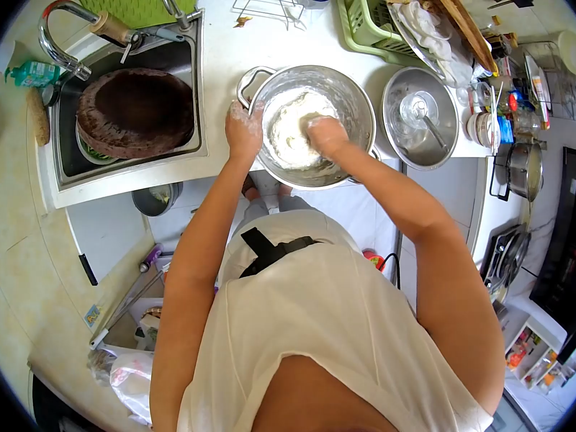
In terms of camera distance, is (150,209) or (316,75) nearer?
(316,75)

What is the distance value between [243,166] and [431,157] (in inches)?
23.31

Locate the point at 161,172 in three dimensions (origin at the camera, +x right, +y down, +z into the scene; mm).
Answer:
(-340, -113, 513)

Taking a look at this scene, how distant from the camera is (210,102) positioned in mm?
468

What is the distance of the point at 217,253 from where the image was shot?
347mm

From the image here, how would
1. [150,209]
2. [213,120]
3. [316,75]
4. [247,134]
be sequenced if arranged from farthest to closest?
1. [150,209]
2. [213,120]
3. [316,75]
4. [247,134]

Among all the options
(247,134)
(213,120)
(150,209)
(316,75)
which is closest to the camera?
(247,134)

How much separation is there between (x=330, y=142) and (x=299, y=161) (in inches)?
6.00

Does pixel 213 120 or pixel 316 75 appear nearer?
pixel 316 75

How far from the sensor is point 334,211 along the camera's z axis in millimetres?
1453

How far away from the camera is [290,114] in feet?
1.470

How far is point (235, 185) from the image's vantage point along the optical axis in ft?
1.194

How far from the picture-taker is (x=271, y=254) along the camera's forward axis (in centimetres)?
37.1

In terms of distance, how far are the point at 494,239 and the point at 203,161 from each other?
51.38 inches

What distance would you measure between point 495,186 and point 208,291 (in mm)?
1110

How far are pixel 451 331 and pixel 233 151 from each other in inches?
15.89

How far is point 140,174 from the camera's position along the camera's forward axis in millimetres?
507

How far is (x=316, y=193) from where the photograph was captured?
4.600 feet

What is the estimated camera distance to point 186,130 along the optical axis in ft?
1.701

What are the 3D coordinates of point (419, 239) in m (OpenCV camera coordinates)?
(0.200, 0.038, 0.294)

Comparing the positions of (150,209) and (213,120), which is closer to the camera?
(213,120)

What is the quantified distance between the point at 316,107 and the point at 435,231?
36.0cm

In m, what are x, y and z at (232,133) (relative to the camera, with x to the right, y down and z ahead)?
(-0.097, -0.141, 0.355)
